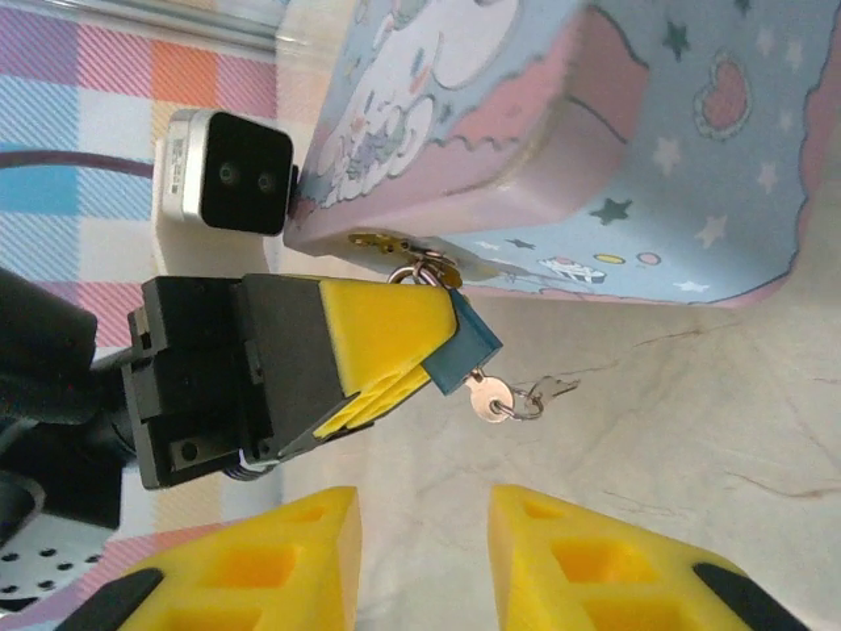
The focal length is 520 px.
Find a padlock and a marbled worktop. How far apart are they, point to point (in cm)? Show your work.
Padlock: at (461, 354), depth ≈ 15.6 cm
Marbled worktop: at (683, 434), depth ≈ 17.2 cm
Gap in the image plane ≈ 8.1 cm
Depth gap = 17.2 − 15.6 = 1.6 cm
Straight-line distance = √(gap in the image plane² + depth gap²) = √(8.1² + 1.6²) = 8.3 cm
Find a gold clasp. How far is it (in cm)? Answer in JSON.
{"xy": [373, 242], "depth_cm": 15.7}
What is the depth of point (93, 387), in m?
0.211
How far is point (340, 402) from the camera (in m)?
0.148
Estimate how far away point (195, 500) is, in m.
0.736
